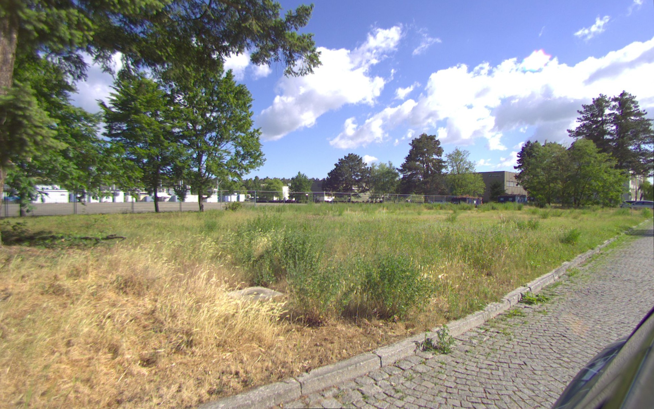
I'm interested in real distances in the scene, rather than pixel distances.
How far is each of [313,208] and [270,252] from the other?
22.6m

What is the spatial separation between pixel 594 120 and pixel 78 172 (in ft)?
260

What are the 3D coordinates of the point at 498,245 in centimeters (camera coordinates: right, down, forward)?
(399, 98, 767)

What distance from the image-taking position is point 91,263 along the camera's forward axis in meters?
5.37

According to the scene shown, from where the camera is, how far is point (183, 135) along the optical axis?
2484 cm

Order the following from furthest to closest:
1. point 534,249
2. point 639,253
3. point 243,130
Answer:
point 243,130 → point 639,253 → point 534,249

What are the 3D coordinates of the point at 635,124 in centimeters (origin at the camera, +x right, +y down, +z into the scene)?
(5436, -1278, 5878)

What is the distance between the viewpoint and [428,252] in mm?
6874

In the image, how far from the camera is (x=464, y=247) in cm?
765

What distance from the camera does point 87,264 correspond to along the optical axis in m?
4.82

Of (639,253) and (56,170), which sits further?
(639,253)

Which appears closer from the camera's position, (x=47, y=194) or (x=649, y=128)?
(x=47, y=194)

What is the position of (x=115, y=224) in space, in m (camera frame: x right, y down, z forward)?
(-9.50, 1.04, 15.51)

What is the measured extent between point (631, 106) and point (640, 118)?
4946mm

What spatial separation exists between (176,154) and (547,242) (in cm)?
2059

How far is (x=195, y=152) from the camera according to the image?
2758 cm

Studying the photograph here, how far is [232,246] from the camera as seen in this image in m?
7.09

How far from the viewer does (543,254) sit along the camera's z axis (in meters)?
8.16

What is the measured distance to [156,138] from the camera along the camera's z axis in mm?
21965

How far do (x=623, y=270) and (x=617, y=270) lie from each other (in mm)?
111

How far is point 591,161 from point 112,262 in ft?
199

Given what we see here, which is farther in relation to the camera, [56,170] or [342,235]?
[342,235]

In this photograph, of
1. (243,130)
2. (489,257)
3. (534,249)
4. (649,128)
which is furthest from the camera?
(649,128)
